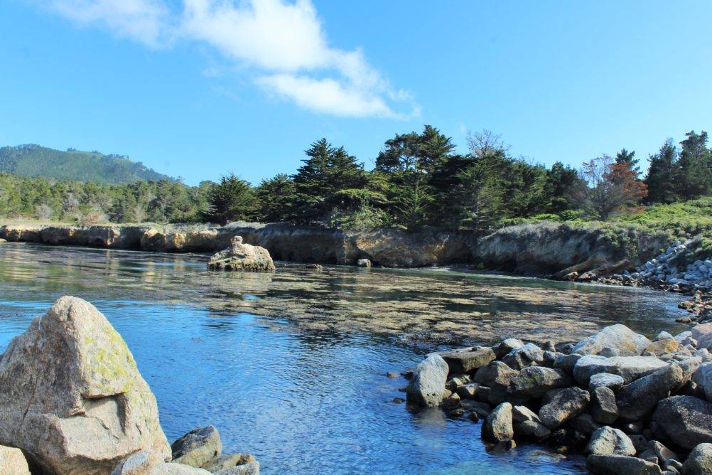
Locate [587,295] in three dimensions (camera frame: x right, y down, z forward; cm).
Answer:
(1229, 308, 2650)

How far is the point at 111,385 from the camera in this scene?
5.01 metres

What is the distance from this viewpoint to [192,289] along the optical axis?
22.9 meters

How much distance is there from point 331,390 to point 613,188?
50780 millimetres

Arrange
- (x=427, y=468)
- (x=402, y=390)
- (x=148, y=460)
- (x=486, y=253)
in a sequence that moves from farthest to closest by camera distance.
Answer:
(x=486, y=253) → (x=402, y=390) → (x=427, y=468) → (x=148, y=460)

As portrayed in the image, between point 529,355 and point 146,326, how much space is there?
992 cm

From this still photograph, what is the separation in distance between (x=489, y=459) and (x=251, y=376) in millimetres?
4895

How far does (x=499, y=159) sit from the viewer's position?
5304 cm

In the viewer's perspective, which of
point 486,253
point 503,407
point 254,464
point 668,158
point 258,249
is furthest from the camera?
point 668,158

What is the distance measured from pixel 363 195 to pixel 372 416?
4352cm

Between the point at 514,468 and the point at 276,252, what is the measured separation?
5254cm

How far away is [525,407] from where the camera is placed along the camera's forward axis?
794 cm

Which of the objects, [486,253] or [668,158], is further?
[668,158]

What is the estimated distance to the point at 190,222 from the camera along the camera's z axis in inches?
2803

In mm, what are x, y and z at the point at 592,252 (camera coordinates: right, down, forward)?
(18769, 1155, 39617)

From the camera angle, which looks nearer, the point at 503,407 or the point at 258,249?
the point at 503,407

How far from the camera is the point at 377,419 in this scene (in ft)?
25.9

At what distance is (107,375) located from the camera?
501cm

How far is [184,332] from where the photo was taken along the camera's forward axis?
43.5ft

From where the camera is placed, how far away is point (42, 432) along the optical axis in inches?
184

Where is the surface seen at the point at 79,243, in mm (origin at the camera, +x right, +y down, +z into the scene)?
(-37300, 810, 67591)

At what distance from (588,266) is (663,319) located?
22671mm

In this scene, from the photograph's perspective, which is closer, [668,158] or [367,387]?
[367,387]
